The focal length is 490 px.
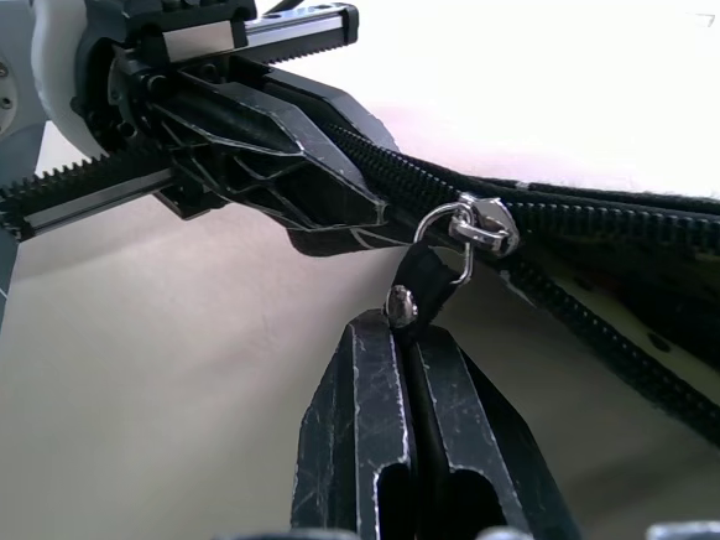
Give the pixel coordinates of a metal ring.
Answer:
[463, 233]

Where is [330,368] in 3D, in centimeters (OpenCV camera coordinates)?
(-0.4, 1.5, 7.3)

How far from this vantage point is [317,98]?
0.11 meters

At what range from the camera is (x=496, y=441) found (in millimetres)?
61

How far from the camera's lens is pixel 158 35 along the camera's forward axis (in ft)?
0.38

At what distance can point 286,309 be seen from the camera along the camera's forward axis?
0.17 m

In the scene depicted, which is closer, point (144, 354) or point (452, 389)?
point (452, 389)

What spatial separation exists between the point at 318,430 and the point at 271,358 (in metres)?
0.10

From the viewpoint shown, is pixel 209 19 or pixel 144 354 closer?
pixel 209 19

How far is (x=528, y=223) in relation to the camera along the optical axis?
2.98 inches

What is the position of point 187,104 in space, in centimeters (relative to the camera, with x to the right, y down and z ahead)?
(-4.2, -4.0, 11.7)

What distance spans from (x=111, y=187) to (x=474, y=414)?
0.10 meters

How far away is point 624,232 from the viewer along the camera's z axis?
0.07 meters

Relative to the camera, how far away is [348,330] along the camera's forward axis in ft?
0.26

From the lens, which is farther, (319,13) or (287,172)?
(319,13)

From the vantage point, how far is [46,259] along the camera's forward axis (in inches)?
8.39

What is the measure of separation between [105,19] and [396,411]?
11.7 centimetres

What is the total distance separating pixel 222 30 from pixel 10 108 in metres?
0.10
